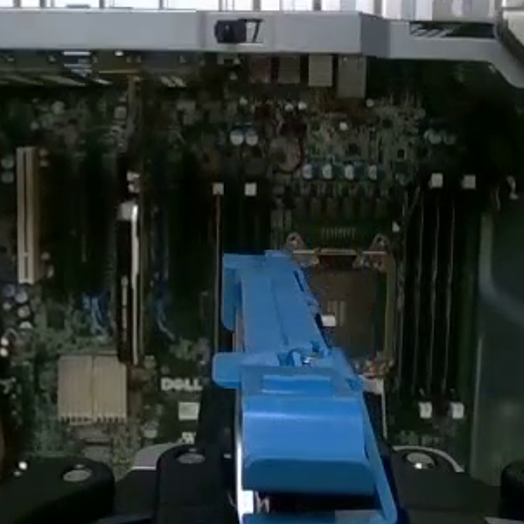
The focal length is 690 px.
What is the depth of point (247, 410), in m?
0.113
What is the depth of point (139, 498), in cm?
11.0
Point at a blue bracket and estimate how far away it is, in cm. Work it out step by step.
Location: (306, 436)
Opposite edges: (240, 439), (368, 416)
Apparent size = √((368 − 240)² + (439 − 416)²) = 130 px
Actual size ≈ 2.2 cm
Depth = focal length × actual size ÷ apparent size = 690 × 2.2 ÷ 130 = 11.7 cm
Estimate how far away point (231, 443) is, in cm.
12.1
